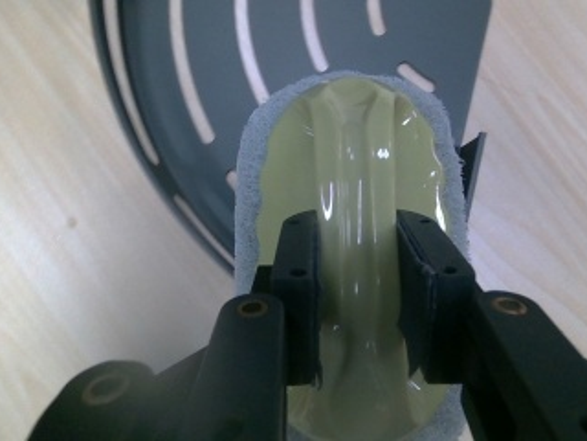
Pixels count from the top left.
In the depth comparison of the surface at column 232, row 208 and the scrubber at pixel column 354, row 184, the closer one is the scrubber at pixel column 354, row 184.
By my estimate, the surface at column 164, row 118 is 244 millimetres from the camera.
Of the surface at column 523, row 48 and the surface at column 276, row 285, the one sitting further away is the surface at column 523, row 48.
The distance from the camera to the surface at column 466, row 67 is 230 millimetres.
Looking through the camera, the surface at column 44, row 160 is about 254 millimetres away.
